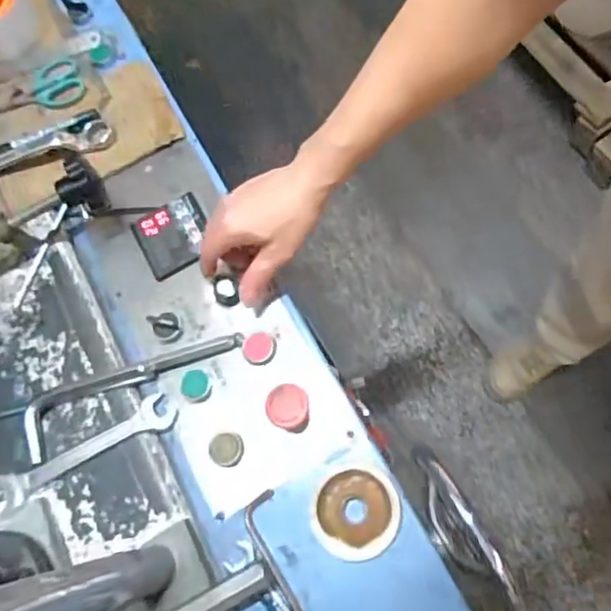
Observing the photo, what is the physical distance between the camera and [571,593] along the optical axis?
1.127 m

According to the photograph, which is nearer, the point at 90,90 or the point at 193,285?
the point at 193,285

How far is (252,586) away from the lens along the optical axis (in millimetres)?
460

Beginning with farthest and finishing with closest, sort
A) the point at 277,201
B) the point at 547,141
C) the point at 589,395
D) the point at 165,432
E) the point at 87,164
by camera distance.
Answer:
the point at 547,141 > the point at 589,395 > the point at 87,164 > the point at 165,432 > the point at 277,201

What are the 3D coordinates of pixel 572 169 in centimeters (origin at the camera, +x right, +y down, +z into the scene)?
(65.6, -33.5, 134.4)

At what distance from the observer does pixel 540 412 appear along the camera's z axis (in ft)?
3.964

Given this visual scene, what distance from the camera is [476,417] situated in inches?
48.31

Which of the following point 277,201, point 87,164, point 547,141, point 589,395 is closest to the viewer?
point 277,201

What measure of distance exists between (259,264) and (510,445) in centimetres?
88.9

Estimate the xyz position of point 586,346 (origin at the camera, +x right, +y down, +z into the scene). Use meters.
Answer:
(0.558, 0.079, 1.112)

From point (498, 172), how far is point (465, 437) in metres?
0.651

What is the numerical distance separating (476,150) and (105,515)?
3.921ft

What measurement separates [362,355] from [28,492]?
858 mm

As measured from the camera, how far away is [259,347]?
0.553 meters

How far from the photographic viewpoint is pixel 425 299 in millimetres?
1364

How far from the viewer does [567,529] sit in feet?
3.769

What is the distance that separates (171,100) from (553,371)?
37.34 inches

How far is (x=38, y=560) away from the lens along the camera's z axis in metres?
0.509

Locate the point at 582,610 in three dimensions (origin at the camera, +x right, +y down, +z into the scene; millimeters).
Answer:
(536, 581, 1120)

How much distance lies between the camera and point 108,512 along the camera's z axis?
0.533m

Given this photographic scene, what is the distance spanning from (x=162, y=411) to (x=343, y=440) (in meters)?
0.165

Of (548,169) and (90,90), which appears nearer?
(90,90)

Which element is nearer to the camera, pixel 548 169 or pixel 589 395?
pixel 589 395
